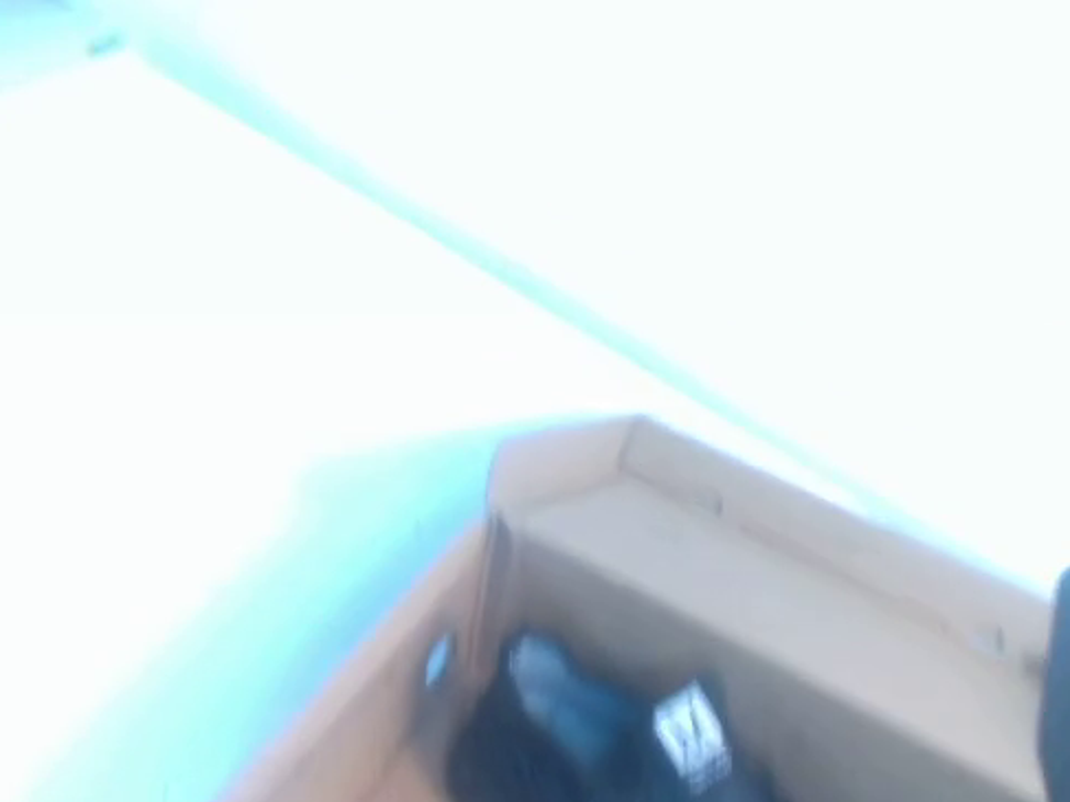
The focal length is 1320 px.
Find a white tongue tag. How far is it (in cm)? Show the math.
Location: (688, 730)
Edges: (673, 698), (714, 780)
Span in pixels = sqrt((714 - 673)^2 + (780 - 698)^2) = 92 px
Real span: about 4.1 cm
Distance = focal length * real span / span in pixels = 1320 * 4.1 / 92 = 58.8 cm
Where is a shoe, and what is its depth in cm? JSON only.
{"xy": [585, 774], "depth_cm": 61.7}
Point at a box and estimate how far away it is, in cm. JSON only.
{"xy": [873, 660], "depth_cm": 68.9}
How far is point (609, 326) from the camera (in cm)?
94.2
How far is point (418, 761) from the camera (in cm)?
68.9
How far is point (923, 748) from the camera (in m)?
0.604
